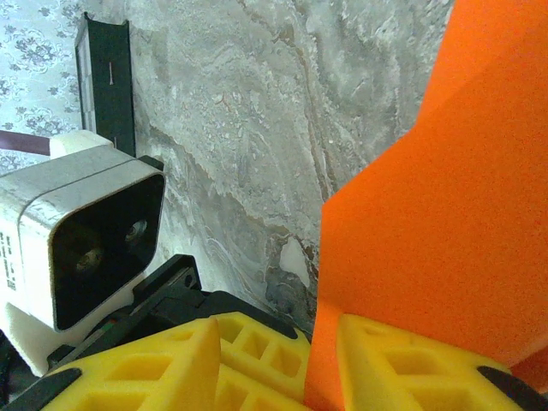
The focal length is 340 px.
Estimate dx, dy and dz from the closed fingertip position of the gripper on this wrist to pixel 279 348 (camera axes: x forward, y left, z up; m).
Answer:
(0.031, -0.001, -0.018)

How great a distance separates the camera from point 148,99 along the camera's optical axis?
325 mm

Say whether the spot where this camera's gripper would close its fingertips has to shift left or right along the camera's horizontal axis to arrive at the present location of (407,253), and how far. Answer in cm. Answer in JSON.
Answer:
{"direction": "right", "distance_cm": 2.5}

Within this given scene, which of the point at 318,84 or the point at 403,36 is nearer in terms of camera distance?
the point at 403,36

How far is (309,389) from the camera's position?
0.353 feet

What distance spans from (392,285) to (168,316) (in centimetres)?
9.0

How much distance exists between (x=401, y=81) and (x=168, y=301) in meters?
0.115

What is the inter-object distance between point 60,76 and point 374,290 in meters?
0.637

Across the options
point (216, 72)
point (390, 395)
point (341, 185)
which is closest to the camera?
point (390, 395)

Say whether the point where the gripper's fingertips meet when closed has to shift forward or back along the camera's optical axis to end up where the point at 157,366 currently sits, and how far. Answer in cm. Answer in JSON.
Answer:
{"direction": "back", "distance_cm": 2.1}

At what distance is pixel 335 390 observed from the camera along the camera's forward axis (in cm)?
10.1

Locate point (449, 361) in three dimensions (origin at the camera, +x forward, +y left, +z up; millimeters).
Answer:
(65, -34, -31)

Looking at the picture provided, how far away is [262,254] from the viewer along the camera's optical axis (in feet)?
0.538

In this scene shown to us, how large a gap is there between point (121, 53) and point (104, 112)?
68mm

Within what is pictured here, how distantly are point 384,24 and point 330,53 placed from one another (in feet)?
0.073

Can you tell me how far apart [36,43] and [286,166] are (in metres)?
0.578

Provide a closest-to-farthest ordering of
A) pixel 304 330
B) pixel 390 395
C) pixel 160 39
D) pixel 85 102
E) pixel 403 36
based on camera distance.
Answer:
1. pixel 390 395
2. pixel 403 36
3. pixel 304 330
4. pixel 160 39
5. pixel 85 102

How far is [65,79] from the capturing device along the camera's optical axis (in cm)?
54.2

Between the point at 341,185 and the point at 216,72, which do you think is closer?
the point at 341,185

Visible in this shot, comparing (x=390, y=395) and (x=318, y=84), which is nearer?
(x=390, y=395)

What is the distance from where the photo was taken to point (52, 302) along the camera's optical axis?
8.3 centimetres

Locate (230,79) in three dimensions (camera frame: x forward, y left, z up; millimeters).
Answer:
(174, 23, 66)

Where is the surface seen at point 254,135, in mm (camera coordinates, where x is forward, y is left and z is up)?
(159, 10, 33)

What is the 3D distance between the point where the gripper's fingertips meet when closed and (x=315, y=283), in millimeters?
41

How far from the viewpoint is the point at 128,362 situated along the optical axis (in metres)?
0.070

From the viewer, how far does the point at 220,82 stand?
7.31 inches

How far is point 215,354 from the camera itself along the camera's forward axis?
0.292ft
